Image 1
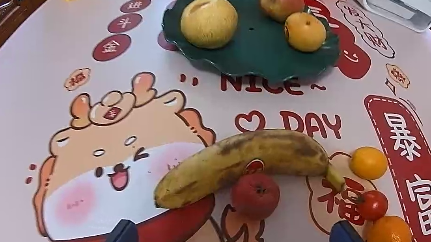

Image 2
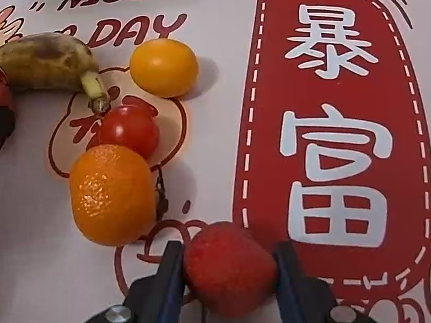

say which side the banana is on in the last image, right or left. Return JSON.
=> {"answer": "left"}
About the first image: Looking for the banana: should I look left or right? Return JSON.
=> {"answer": "right"}
